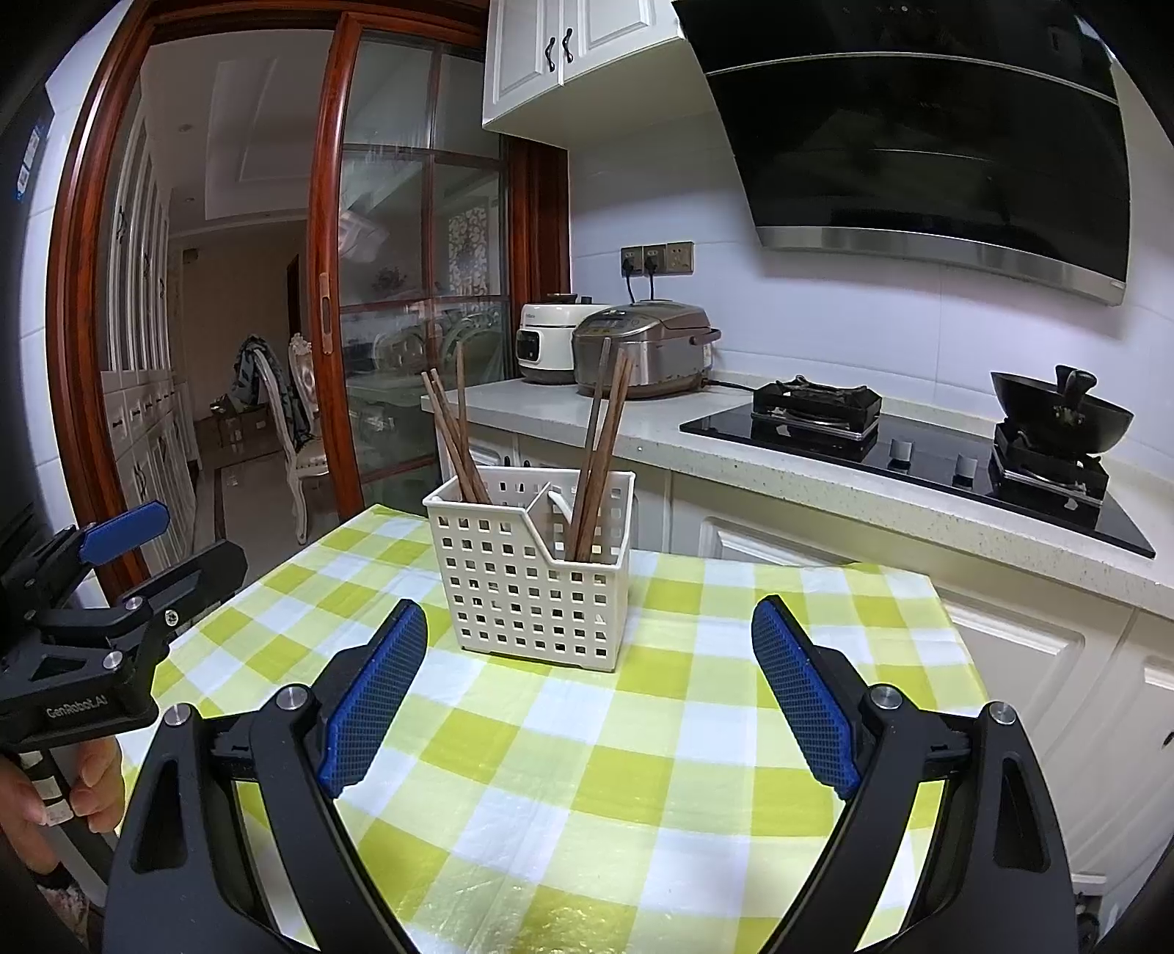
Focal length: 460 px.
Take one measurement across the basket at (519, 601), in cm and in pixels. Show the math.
Real size ≈ 16.0 cm
Edges: (519, 657), (530, 468)
Size in pixels = √((530 - 519)² + (657 - 468)²) = 189 px
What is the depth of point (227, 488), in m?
2.94
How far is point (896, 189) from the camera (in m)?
0.59
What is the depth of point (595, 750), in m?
0.28
